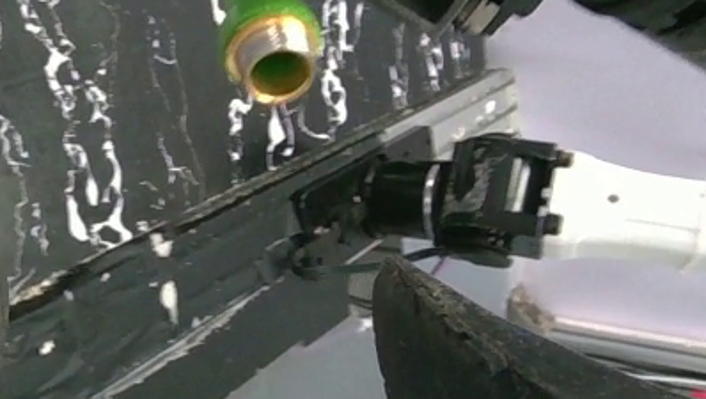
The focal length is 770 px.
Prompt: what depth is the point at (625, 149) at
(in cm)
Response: 82 centimeters.

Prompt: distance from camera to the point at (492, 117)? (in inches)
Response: 32 inches.

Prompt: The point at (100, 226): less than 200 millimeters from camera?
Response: No.

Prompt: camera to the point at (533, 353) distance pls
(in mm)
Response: 101 millimeters.

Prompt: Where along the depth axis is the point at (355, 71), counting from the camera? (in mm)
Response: 612 millimeters.

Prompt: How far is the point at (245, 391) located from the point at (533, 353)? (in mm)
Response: 441 millimeters.

